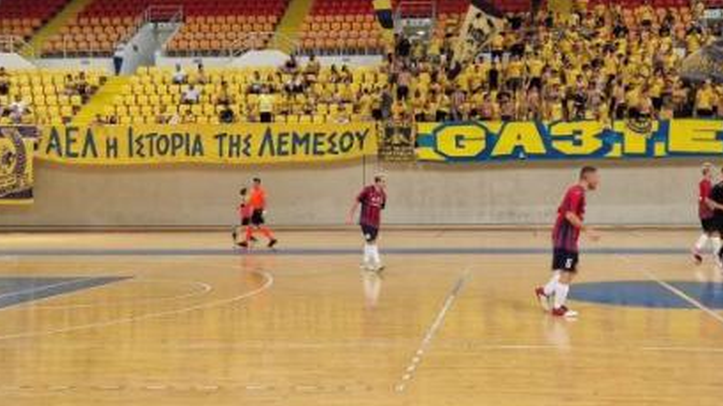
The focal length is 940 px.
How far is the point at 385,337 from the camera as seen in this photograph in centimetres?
1048

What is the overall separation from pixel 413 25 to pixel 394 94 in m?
4.95

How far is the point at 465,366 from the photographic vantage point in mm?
8680

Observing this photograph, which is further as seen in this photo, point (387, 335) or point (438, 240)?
point (438, 240)

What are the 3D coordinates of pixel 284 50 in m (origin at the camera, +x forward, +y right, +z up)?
(39.09, -3.10, 6.21)

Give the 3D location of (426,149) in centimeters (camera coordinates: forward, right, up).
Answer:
(3242, 225, 183)

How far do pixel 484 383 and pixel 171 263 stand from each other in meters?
13.9

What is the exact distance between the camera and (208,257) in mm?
22236

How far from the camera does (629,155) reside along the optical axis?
102ft

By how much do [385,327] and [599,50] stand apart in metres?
25.9

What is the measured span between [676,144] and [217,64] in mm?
18443

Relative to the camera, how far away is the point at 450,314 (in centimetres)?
1219

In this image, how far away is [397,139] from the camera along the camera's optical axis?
32767 mm

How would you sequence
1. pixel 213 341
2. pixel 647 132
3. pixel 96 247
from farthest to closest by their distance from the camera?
1. pixel 647 132
2. pixel 96 247
3. pixel 213 341

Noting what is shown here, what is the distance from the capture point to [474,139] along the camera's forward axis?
105 ft

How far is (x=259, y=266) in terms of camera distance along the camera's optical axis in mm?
19768

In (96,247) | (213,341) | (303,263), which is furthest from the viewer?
(96,247)

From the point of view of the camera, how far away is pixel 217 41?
3989 cm

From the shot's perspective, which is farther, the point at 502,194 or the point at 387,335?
the point at 502,194

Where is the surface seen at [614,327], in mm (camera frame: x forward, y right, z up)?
(10917, 2989, -1468)

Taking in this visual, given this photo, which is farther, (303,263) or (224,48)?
(224,48)

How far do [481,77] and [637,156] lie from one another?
6351 millimetres

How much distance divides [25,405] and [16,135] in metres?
28.8
